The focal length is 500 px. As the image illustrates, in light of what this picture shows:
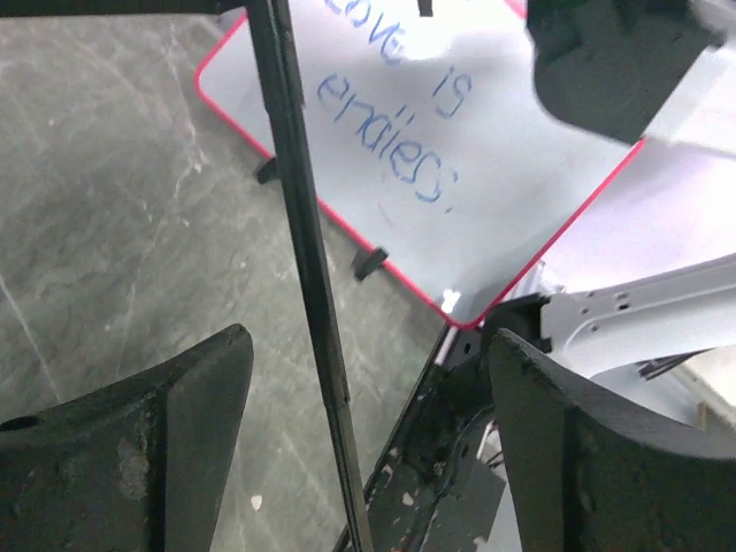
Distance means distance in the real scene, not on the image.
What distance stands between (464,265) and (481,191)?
81mm

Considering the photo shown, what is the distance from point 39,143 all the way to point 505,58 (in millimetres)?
462

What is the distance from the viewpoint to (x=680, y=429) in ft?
0.247

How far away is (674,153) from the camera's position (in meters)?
0.551

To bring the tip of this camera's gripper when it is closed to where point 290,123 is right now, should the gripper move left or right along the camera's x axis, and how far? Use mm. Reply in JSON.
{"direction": "left", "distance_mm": 19}

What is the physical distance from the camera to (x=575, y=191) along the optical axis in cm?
51.9

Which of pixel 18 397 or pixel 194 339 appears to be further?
pixel 194 339

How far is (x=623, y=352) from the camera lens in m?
0.370

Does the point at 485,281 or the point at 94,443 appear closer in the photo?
the point at 94,443

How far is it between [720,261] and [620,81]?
204 millimetres

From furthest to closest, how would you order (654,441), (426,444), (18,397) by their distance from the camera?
1. (426,444)
2. (18,397)
3. (654,441)

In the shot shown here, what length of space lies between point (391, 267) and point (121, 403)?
46.0 cm

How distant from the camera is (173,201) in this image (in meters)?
0.493

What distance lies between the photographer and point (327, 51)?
1.775 ft

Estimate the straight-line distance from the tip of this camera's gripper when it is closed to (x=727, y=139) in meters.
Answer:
0.214

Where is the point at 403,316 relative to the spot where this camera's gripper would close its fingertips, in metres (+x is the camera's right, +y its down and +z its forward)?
(0.039, 0.027, 0.402)

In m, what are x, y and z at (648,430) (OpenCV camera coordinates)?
(0.043, 0.024, 0.073)

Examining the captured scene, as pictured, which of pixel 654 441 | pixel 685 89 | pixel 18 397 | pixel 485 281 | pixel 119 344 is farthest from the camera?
pixel 485 281

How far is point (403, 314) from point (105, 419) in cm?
48.2

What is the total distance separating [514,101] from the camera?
0.522m

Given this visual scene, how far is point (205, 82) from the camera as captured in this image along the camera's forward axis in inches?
21.86

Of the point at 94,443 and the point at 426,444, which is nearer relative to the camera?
the point at 94,443

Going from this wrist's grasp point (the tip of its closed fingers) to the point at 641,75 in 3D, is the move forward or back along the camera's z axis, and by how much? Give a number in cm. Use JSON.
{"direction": "forward", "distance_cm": 6.8}

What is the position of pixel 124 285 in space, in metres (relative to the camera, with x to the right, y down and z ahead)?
(-0.205, 0.008, 0.427)

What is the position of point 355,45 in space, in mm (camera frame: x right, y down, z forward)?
(-12, -249, 538)

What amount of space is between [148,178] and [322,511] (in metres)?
0.349

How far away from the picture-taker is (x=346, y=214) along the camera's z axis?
54.5 cm
